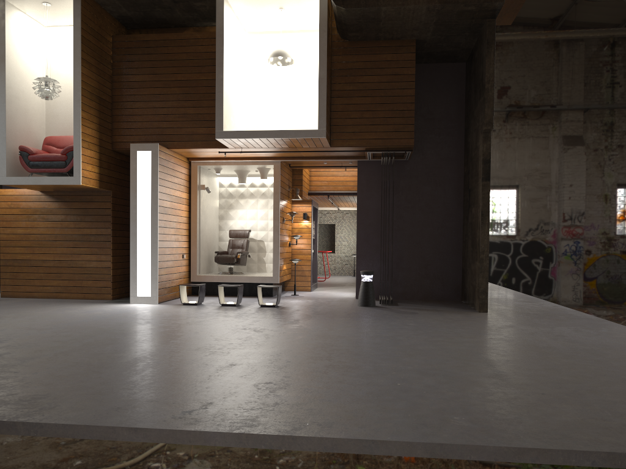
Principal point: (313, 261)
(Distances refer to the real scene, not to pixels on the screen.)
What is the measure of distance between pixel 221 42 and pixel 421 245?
225 inches

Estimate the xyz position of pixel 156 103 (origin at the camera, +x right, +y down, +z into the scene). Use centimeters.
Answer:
(-312, -316, 1082)

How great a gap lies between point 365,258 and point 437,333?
4692mm

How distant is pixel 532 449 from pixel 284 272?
31.9ft

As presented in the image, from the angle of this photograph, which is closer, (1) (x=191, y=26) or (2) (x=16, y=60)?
(2) (x=16, y=60)

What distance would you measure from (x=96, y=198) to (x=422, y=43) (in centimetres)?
717

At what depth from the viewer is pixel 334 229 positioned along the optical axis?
73.0ft

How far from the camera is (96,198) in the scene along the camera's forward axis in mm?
11026

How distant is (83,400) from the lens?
13.1 feet

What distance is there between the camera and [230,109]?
33.5 ft

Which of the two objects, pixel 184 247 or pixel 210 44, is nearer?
pixel 210 44

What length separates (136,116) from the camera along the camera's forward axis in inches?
428

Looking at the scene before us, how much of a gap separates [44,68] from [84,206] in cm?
295

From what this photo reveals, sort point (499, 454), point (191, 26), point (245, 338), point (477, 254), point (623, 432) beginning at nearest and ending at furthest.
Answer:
point (499, 454)
point (623, 432)
point (245, 338)
point (477, 254)
point (191, 26)

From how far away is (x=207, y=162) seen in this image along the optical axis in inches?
474

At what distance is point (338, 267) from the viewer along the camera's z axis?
841 inches

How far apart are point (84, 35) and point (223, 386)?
8263 mm

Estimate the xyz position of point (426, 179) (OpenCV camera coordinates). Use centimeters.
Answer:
(244, -176, 1163)

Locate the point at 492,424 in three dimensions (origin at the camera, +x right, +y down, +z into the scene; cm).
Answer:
(117, 107, 354)

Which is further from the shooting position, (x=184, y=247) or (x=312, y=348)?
(x=184, y=247)

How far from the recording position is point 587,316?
922 centimetres

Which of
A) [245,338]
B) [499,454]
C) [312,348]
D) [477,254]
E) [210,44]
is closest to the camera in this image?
[499,454]

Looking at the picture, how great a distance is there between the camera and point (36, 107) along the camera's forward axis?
10845 millimetres
